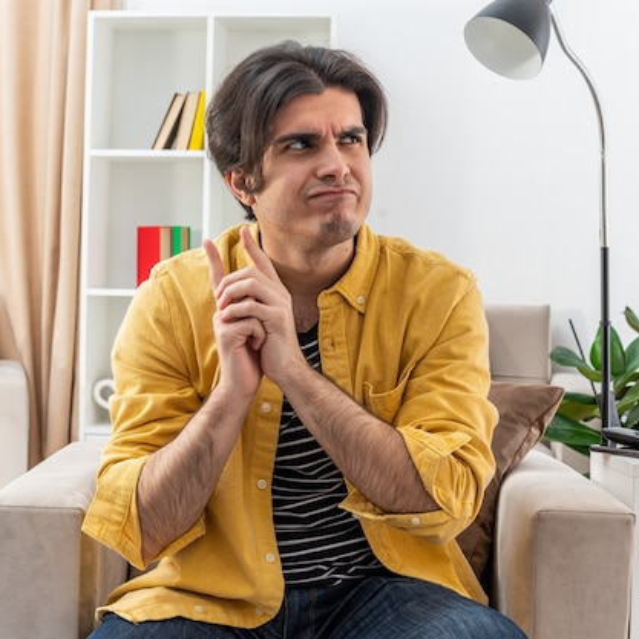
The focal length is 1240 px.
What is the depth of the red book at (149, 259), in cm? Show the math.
Edge pixels: (139, 226), (139, 286)
Actual size ~ 18.9 cm
Apparent size = 286 - 226 = 60 px
Distance = focal length * actual size / apparent size = 1240 * 18.9 / 60 = 390.6 cm
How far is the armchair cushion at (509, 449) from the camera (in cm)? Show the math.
Edge pixels: (553, 385), (477, 579)
Actual size ~ 34.4 cm
Apparent size = sqrt((553 - 477)**2 + (579 - 385)**2) = 208 px
Distance = focal length * actual size / apparent size = 1240 * 34.4 / 208 = 205.1 cm
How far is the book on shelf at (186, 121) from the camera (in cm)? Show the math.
Edge pixels: (194, 92), (179, 150)
Actual size ~ 18.7 cm
Apparent size = sqrt((194 - 179)**2 + (150 - 92)**2) = 60 px
Distance = focal length * actual size / apparent size = 1240 * 18.7 / 60 = 386.5 cm
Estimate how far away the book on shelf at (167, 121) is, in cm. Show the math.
Edge pixels: (183, 93), (159, 150)
Actual size ~ 19.3 cm
Apparent size = sqrt((183 - 159)**2 + (150 - 93)**2) = 62 px
Distance = focal length * actual size / apparent size = 1240 * 19.3 / 62 = 386.0 cm
